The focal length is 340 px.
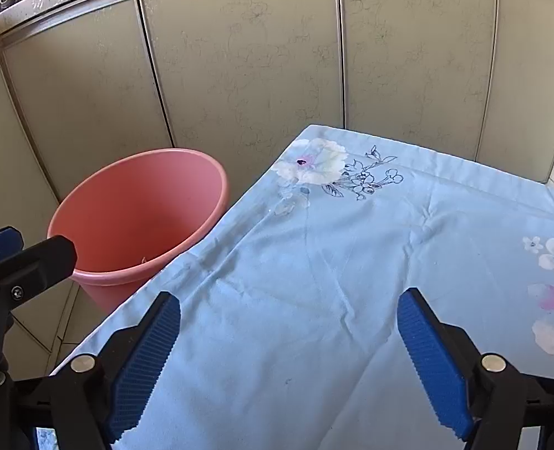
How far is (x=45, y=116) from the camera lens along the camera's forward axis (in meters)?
0.645

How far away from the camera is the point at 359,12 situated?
1.878ft

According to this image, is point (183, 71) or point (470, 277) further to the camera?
point (183, 71)

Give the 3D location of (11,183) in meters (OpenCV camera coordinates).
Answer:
(-0.607, -0.082, 0.601)

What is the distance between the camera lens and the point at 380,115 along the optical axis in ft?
2.404

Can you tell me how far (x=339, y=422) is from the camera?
0.181 m

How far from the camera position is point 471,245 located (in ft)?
0.873

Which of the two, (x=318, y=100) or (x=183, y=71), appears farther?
(x=318, y=100)

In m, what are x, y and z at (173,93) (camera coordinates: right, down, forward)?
(-0.221, -0.274, 0.660)

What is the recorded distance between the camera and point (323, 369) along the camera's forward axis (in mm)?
210

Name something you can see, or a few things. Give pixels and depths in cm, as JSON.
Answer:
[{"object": "light blue flowered tablecloth", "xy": [342, 281], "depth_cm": 26.2}]

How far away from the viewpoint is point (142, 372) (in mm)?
85

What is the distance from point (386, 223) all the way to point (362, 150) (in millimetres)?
115

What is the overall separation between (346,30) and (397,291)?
567 millimetres

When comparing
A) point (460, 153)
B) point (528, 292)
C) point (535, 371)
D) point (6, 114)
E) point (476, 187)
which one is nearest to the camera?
point (535, 371)

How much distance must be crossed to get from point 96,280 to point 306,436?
0.707 feet

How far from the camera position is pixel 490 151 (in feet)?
2.685

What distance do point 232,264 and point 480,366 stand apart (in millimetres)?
236
